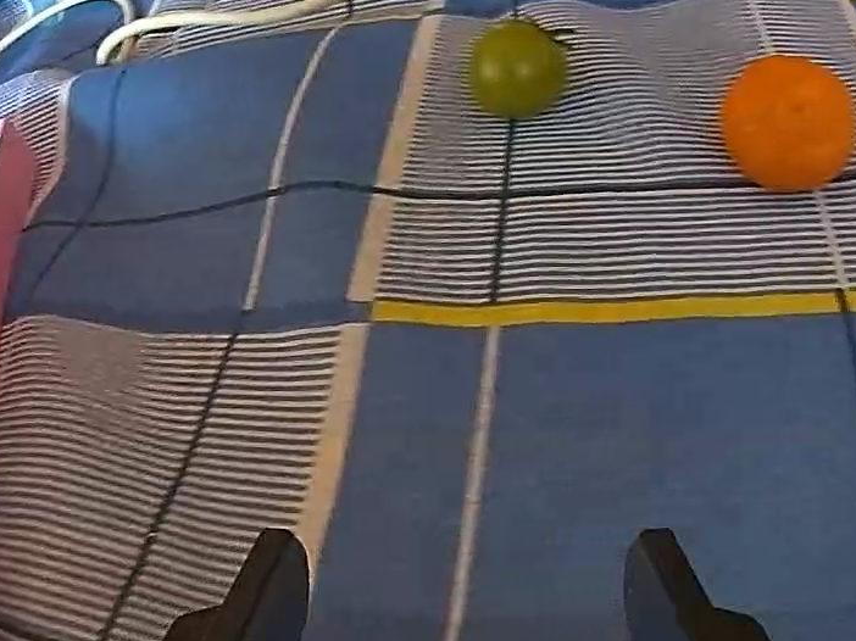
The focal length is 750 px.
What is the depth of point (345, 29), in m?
0.291
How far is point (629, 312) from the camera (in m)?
0.190
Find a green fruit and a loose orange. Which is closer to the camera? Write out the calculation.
Green fruit: pixel (515, 67), depth ~ 22.9 cm
Loose orange: pixel (789, 122), depth ~ 18.3 cm
Depths: 18.3 < 22.9
Closer: loose orange
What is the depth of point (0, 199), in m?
0.262
